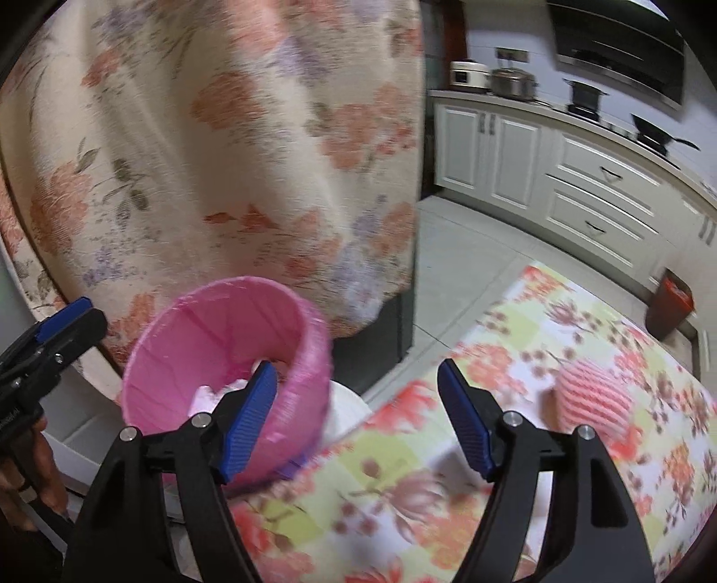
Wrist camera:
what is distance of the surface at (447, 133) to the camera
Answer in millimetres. Depth: 1470 mm.
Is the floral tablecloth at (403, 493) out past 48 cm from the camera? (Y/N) N
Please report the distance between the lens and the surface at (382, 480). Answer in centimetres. It's roughly 20.6 cm from the lens.
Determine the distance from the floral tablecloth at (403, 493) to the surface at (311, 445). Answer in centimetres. That's roughly 9.8 cm.
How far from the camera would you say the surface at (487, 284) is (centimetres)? Looks like 120.2 cm.
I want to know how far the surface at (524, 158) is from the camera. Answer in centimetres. Somewhere near 118.0 cm.
